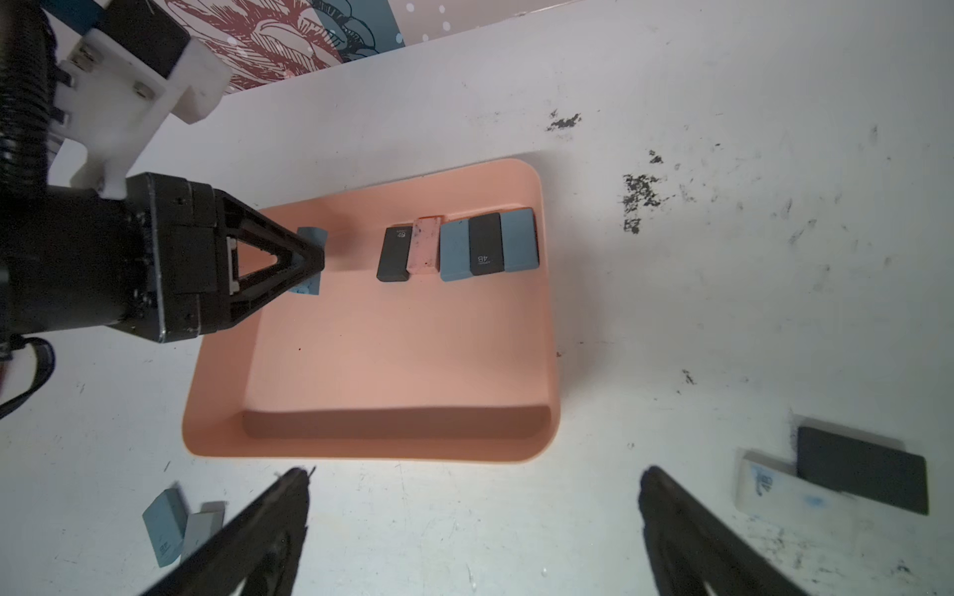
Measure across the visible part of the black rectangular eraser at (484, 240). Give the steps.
Physical size: about 4.6 cm
Edges: (483, 215), (487, 274)
Size in the image = sqrt((487 - 483)^2 + (274 - 215)^2) = 59 px
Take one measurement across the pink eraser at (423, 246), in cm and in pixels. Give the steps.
Physical size: about 4.6 cm
Edges: (422, 273), (426, 217)
Size in the image = sqrt((426 - 422)^2 + (273 - 217)^2) = 56 px
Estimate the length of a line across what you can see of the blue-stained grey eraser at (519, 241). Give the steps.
Physical size: about 4.6 cm
Edges: (516, 210), (522, 270)
Size in the image = sqrt((522 - 516)^2 + (270 - 210)^2) = 60 px
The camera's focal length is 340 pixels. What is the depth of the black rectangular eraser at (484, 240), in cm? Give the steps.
Depth = focal length * physical size / size in the image = 340 * 4.6 / 59 = 26.5 cm
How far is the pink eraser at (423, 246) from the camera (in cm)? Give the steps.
Depth = focal length * physical size / size in the image = 340 * 4.6 / 56 = 27.9 cm
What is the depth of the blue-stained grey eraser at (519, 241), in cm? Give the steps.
Depth = focal length * physical size / size in the image = 340 * 4.6 / 60 = 26.1 cm
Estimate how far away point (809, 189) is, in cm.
21.9
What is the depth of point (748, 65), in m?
0.26
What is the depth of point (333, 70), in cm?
40.2
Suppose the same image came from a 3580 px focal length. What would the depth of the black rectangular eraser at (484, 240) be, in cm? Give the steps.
Depth = focal length * physical size / size in the image = 3580 * 4.6 / 59 = 279.1 cm
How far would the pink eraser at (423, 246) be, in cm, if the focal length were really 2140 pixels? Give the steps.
Depth = focal length * physical size / size in the image = 2140 * 4.6 / 56 = 175.8 cm
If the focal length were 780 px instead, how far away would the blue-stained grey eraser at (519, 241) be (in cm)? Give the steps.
Depth = focal length * physical size / size in the image = 780 * 4.6 / 60 = 59.8 cm
